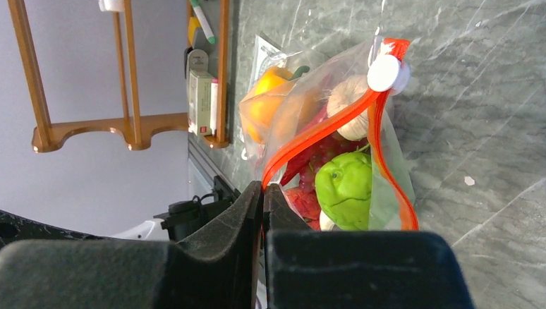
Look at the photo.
The white slider at (385, 73) and the table at (480, 123) are 14 centimetres apart.
The segment joining the spot at (491, 287) and the pepper at (264, 109) has a length of 23 centimetres.
The spot at (164, 56) and the lime at (344, 187) sit about 58 centimetres from each other.
The segment joining the spot at (118, 77) and the spot at (27, 68) has a length of 20 centimetres.
From the spot at (62, 164) to the spot at (540, 131) it is 79 centimetres.
The depth of the lime at (344, 187) is 23 centimetres.
